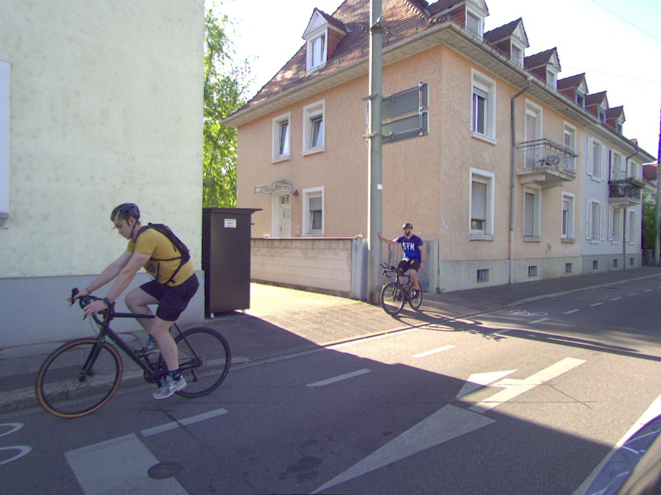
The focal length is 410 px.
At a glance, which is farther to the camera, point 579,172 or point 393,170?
point 579,172

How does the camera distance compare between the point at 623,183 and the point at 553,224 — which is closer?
the point at 553,224

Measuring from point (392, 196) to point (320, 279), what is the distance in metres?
4.23

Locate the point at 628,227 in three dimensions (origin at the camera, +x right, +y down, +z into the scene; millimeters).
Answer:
(18605, -1186, 26879)

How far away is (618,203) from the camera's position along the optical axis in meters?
25.4

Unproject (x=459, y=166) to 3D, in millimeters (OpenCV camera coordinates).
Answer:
(3969, -2404, 12955)

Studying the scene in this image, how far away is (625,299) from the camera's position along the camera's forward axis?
12.2 meters

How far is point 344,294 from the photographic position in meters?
10.4

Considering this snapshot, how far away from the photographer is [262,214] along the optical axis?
19.1 m

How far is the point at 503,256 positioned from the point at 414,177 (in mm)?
4818

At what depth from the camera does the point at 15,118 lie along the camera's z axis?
17.0 ft

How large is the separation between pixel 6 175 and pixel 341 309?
607cm

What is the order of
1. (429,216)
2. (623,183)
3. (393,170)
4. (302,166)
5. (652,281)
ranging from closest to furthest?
(429,216), (393,170), (302,166), (652,281), (623,183)

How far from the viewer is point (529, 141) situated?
1710 centimetres

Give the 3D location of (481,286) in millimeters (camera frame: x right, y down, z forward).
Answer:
(4914, 1221, 13741)

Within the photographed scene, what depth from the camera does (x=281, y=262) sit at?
1233 centimetres

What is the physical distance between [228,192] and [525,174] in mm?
19589

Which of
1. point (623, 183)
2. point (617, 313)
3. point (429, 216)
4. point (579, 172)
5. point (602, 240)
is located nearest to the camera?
point (617, 313)

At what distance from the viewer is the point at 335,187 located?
1552 centimetres

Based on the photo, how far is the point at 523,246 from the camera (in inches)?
641

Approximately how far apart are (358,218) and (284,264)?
3746mm

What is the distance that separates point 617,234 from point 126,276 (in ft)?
97.8

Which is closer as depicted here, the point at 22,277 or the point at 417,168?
the point at 22,277
